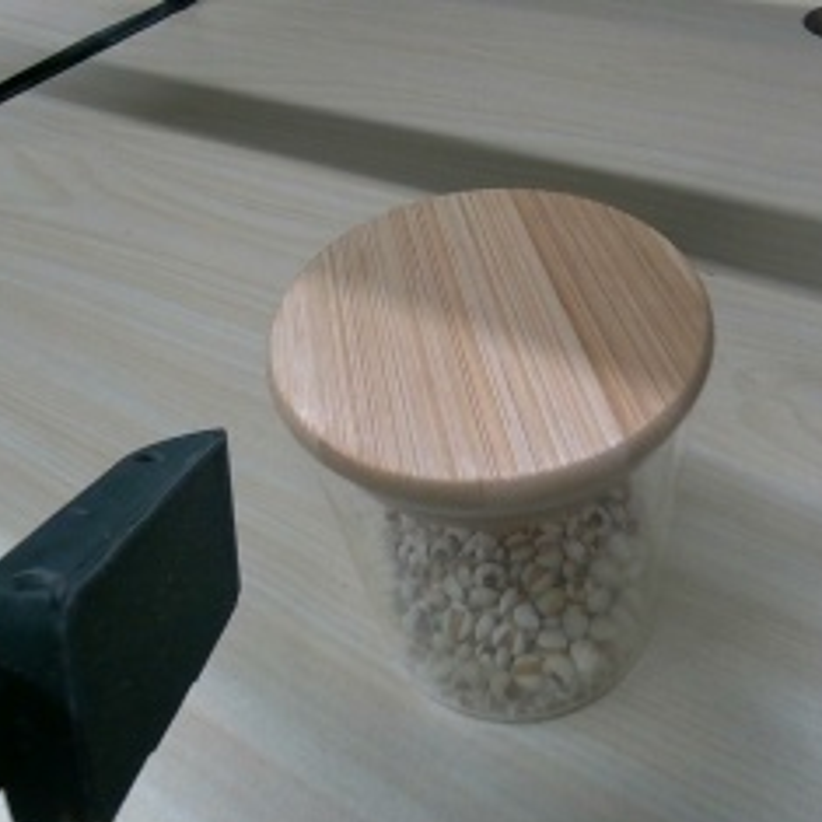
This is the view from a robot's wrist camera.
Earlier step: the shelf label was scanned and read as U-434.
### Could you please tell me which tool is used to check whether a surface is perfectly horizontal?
A spirit level

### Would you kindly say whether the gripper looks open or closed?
It looks open

### Would the round wooden lid seen at (498, 473) make it through a 0.05 metres-wide passage? Answer yes or no.
no

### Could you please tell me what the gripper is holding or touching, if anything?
Nothing that can be seen

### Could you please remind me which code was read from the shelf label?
U-434

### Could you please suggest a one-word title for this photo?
Storage

### Tell me the distance from the viewpoint to the round wooden lid seen at (498, 473). No need to be exact. Tell me briefly.
0.10 metres or so.

